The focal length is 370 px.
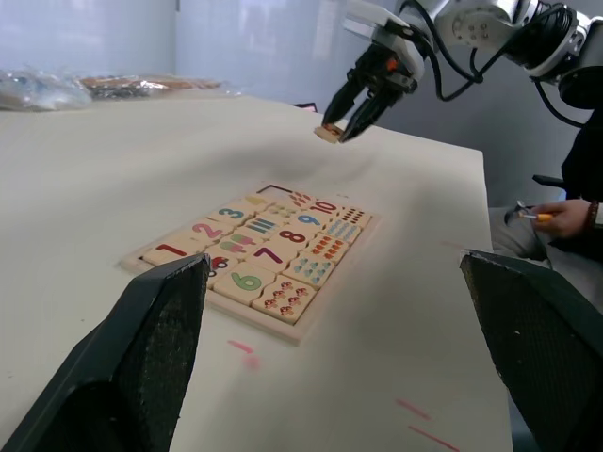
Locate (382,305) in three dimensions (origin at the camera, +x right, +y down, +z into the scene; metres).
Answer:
(0.053, 0.053, 0.243)

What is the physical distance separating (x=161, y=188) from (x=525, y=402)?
0.337m

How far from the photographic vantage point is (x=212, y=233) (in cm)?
28.4

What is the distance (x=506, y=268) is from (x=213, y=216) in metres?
0.258

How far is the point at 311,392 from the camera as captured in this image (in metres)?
0.174

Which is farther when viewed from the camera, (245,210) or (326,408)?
(245,210)

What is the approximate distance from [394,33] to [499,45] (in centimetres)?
14.0

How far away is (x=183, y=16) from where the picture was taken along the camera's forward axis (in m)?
1.070

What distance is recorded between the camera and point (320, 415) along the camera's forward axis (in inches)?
6.43

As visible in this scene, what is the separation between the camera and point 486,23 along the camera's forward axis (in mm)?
385

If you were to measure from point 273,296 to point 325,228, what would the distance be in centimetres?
10.9

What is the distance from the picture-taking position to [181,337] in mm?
78

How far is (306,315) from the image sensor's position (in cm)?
22.0

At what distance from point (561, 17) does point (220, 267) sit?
0.419 m

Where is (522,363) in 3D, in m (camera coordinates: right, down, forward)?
(0.045, 0.028, 0.075)

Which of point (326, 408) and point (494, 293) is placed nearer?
point (494, 293)

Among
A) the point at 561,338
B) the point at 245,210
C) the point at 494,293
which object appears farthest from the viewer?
the point at 245,210

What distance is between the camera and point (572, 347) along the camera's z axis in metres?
0.061

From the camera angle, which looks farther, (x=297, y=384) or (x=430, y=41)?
(x=430, y=41)

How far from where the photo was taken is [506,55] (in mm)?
414

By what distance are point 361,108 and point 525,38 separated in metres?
0.185

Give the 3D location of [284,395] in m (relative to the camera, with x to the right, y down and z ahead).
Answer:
(-0.008, 0.079, 0.170)

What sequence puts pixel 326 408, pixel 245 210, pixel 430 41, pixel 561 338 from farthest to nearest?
pixel 430 41, pixel 245 210, pixel 326 408, pixel 561 338
